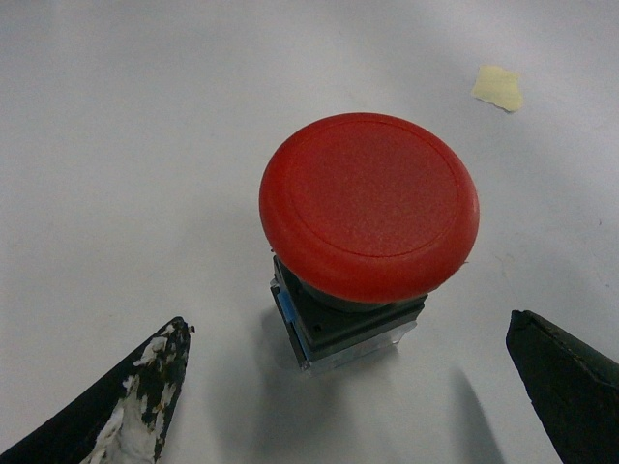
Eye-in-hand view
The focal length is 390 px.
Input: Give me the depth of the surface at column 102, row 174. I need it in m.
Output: 0.159 meters.
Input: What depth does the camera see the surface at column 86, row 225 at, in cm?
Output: 14.6 centimeters.
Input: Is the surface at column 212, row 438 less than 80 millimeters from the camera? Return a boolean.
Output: False
